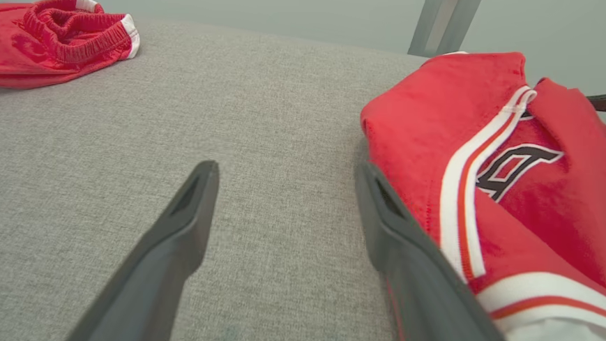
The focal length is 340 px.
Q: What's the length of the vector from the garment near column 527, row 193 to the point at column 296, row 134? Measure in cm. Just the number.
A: 14.9
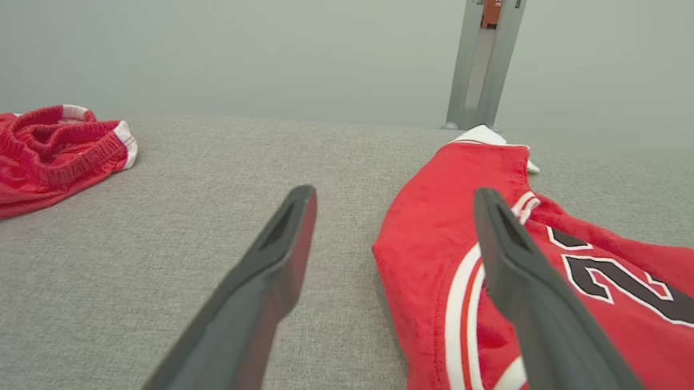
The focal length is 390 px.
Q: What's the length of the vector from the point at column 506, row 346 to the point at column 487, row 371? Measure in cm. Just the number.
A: 1.6
